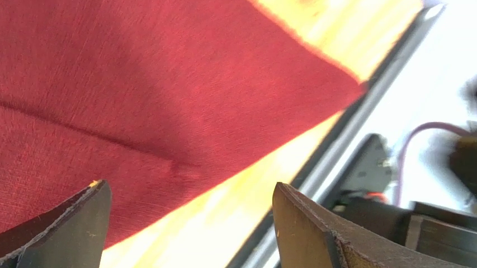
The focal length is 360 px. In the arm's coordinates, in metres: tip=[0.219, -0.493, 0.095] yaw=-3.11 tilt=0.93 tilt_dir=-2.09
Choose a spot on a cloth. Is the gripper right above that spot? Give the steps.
Cloth: at (52, 65)
Going straight down, the gripper lands at: (113, 163)
Gap right in the picture ≈ -0.033 m
Gap up in the picture ≈ 0.055 m
Picture right, in the arm's axes = (cos(yaw), sin(yaw)) = (cos(-3.11), sin(-3.11)) = (-1.000, -0.032)
Picture up, in the arm's axes = (-sin(yaw), cos(yaw)) = (0.032, -1.000)
Move = gap right · picture right + gap up · picture up = -0.033 · (-1.000, -0.032) + 0.055 · (0.032, -1.000) = (0.035, -0.054) m
Goal = tip + move = (0.219, -0.493) + (0.035, -0.054) = (0.254, -0.547) m
Length of the move = √(0.035² + (-0.054)²) = 0.064 m
Lined up (within 0.02 m)? 0.064 ≥ 0.02, so no
